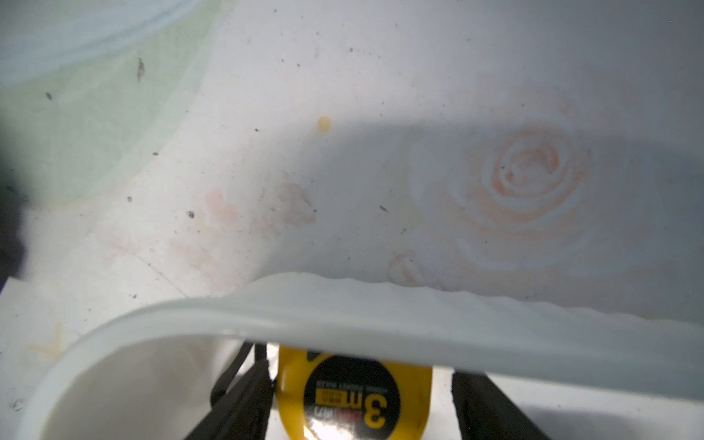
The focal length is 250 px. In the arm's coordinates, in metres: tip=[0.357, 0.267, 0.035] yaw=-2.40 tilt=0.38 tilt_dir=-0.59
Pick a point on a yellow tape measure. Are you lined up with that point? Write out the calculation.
Yellow tape measure: pixel (343, 398)
Going straight down, the gripper lands at: (354, 366)
Gap right in the image ≈ -0.004 m
Gap up in the image ≈ -0.006 m
Image right, in the arm's axes = (cos(yaw), sin(yaw)) = (cos(-2.40), sin(-2.40)) = (-0.737, -0.675)
Image up, in the arm's axes = (-sin(yaw), cos(yaw)) = (0.675, -0.737)
Move = gap right × image right + gap up × image up = -0.004 × (-0.737, -0.675) + (-0.006) × (0.675, -0.737) = (-0.001, 0.007) m
Goal = tip + move = (0.357, 0.267) + (-0.001, 0.007) = (0.356, 0.274) m
Distance to move = √((-0.001)² + 0.007²) = 0.007 m
Lined up (within 0.02 m)? 0.007 < 0.02, so yes
